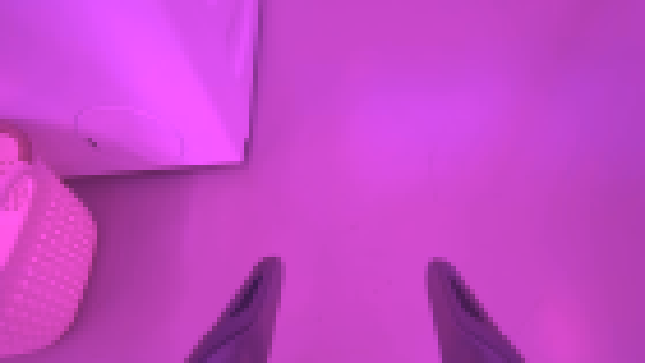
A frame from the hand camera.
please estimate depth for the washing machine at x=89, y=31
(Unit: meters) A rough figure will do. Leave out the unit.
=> 0.29
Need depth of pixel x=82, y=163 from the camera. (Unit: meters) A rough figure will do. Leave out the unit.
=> 0.43
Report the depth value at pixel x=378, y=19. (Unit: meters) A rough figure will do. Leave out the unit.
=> 0.57
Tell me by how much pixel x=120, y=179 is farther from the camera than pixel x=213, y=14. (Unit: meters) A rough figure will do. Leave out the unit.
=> 0.09
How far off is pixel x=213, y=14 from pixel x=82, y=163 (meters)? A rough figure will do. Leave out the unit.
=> 0.23
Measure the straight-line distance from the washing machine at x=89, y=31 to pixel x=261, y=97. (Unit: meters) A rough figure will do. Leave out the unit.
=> 0.24
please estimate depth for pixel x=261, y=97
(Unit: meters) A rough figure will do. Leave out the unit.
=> 0.51
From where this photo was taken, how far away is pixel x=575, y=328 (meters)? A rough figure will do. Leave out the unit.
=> 0.31
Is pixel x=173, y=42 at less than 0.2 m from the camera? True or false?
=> False.
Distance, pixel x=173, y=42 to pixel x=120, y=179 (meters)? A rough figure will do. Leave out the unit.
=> 0.24
